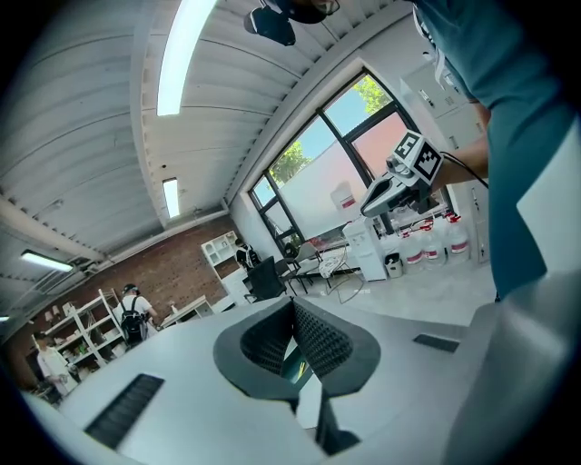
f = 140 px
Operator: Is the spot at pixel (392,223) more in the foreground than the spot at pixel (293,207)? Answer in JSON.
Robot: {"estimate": true}
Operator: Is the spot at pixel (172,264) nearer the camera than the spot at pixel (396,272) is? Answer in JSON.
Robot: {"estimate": false}
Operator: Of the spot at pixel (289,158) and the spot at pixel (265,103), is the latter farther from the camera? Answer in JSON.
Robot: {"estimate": false}
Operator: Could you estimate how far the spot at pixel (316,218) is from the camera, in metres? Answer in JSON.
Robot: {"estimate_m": 3.05}
